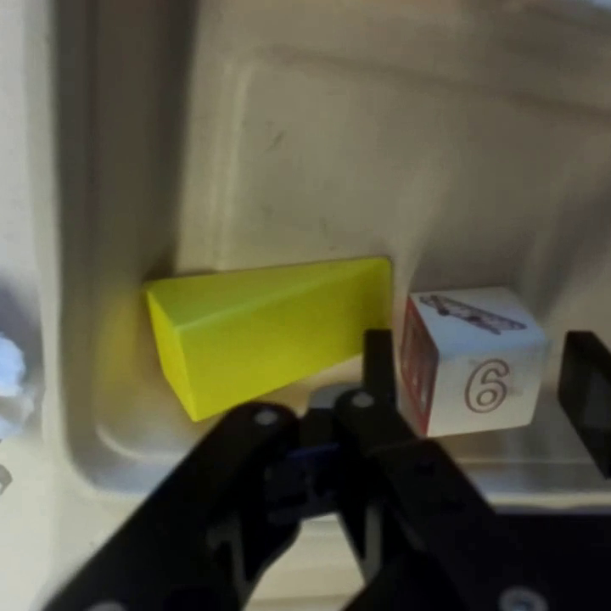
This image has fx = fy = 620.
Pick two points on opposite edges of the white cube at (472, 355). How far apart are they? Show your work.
True span ≈ 4.0 cm
Endpoints: (469, 289), (477, 432)
Span in the image = sqrt((477 - 469)^2 + (432 - 289)^2) = 143 px
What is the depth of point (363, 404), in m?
0.125
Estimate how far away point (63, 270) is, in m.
0.124
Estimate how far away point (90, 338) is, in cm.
14.0
